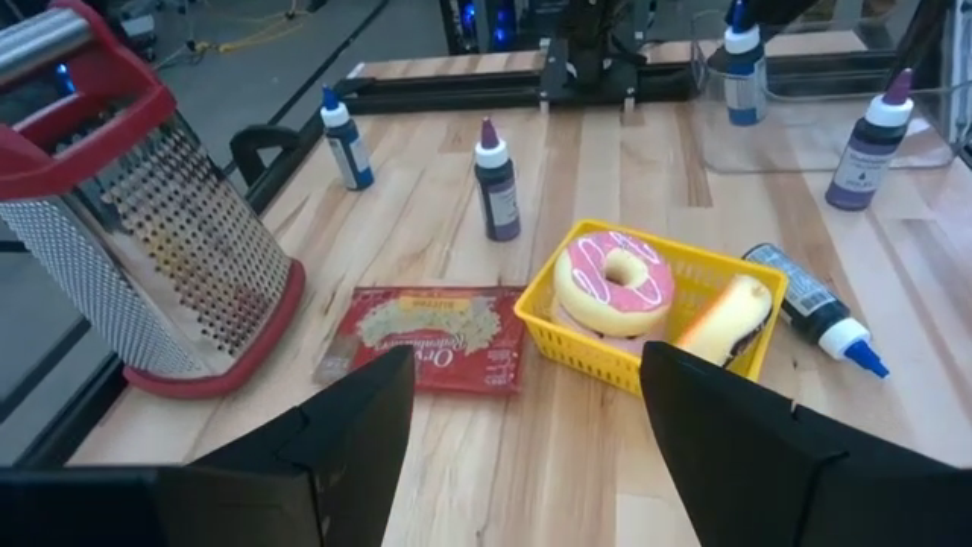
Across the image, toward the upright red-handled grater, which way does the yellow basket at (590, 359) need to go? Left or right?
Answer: Left.
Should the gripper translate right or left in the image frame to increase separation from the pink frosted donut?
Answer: Left.
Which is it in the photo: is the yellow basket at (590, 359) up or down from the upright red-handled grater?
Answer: Down.
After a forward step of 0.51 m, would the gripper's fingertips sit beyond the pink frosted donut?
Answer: Yes.
